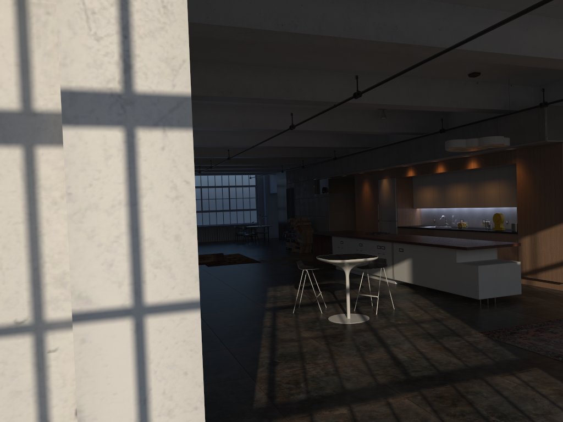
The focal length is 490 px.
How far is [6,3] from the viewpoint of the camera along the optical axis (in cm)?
158

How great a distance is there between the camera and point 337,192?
17531 millimetres

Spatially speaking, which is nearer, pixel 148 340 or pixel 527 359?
pixel 148 340

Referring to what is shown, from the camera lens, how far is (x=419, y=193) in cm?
1383

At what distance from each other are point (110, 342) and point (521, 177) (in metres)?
9.57

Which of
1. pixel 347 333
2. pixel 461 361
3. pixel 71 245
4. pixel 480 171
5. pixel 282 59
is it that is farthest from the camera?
pixel 480 171

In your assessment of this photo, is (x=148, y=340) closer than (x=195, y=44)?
Yes

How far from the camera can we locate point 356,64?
306 inches

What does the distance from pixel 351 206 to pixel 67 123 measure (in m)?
16.2

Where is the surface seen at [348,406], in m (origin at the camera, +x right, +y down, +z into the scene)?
(0.40, 1.59, 4.17)

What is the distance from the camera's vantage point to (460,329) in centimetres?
654

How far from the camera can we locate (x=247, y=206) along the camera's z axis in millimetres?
27205

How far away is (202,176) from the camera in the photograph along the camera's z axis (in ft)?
86.2

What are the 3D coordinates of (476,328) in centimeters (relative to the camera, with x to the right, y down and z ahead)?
(236, 144, 656)

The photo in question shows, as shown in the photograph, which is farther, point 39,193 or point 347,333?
point 347,333

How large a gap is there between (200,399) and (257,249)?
60.5 ft

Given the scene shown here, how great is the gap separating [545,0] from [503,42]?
190cm

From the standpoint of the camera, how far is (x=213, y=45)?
6.66m

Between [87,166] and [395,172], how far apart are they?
12.9 meters

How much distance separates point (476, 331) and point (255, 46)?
192 inches

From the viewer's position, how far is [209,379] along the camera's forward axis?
4.97 m

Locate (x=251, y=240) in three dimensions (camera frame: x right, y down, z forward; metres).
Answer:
(-2.61, 1.00, 25.08)

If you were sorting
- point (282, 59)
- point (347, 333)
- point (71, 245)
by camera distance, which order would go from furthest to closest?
1. point (282, 59)
2. point (347, 333)
3. point (71, 245)
